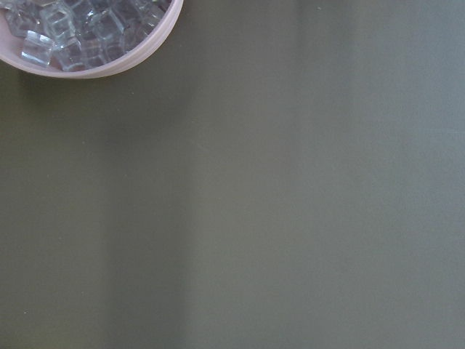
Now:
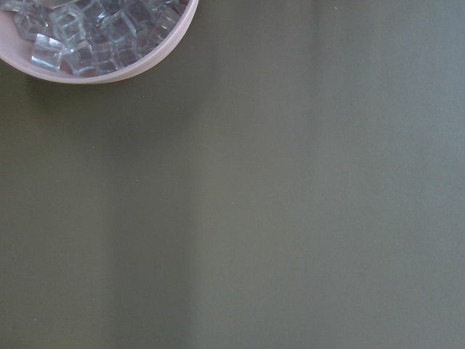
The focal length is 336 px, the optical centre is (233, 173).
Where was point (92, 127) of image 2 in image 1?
[82, 122]
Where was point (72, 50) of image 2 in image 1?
[62, 46]
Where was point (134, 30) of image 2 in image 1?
[122, 28]
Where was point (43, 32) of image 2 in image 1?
[35, 29]
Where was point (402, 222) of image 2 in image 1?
[384, 216]
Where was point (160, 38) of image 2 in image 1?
[146, 35]
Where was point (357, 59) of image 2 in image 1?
[340, 58]
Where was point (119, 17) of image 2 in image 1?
[107, 14]
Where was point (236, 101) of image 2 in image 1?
[222, 97]
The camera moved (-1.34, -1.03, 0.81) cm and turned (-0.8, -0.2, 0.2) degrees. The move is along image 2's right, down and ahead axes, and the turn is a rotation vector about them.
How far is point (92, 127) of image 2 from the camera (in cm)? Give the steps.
Match in image 1: (82, 122)
Lens distortion: small
Corrected for the turn = (82, 122) rotated by (0.8, 0.2, -0.2) degrees = (83, 118)
Shift in x = 83 - 92 = -9 px, too small to triangulate
Estimated depth: about 34.8 cm
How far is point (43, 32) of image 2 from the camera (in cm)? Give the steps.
Match in image 1: (35, 29)
Lens distortion: small
Corrected for the turn = (35, 29) rotated by (0.8, 0.2, -0.2) degrees = (35, 24)
Shift in x = 35 - 43 = -8 px, too small to triangulate
Estimated depth: about 29.0 cm
